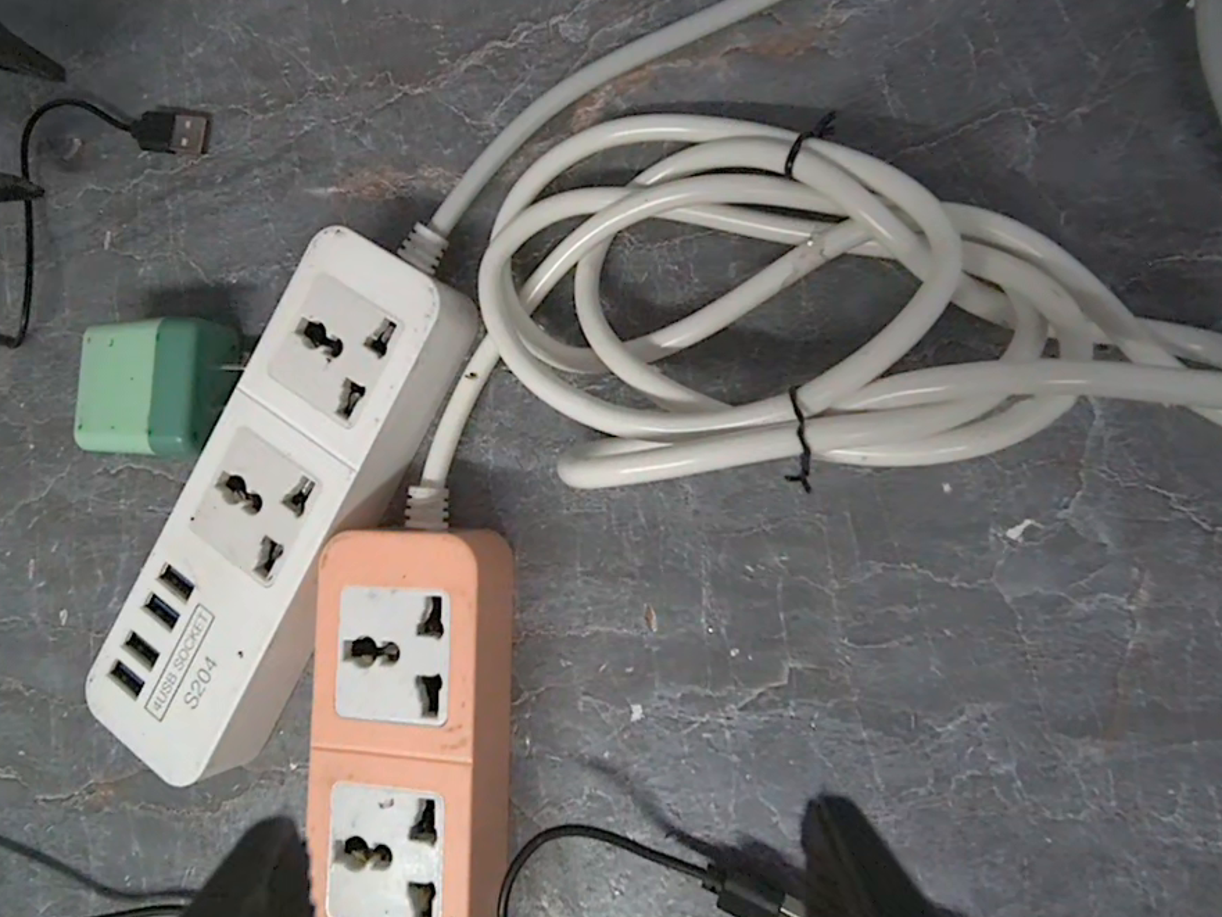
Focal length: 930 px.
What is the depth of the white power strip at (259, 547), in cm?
26.1
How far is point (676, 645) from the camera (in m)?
0.266
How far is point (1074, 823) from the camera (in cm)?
23.3
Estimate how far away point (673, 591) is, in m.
0.269
